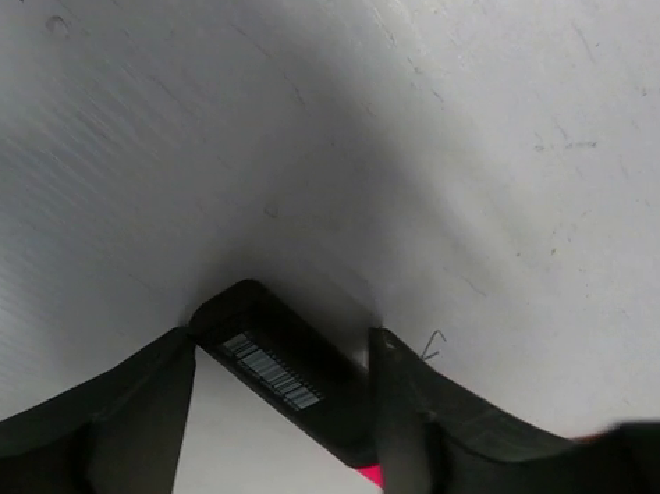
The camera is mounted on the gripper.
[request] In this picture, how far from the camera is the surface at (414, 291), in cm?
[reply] I'd say 14.2 centimeters.
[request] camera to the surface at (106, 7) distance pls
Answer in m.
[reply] Roughly 0.091 meters.
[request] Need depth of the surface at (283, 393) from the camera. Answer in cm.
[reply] Approximately 14.2 centimeters.
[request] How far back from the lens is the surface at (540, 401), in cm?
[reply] I'd estimate 18.1 centimeters.
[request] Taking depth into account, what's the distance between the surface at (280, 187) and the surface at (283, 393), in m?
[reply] That's roughly 0.057 meters.
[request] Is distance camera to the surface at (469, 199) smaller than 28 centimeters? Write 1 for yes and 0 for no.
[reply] 1
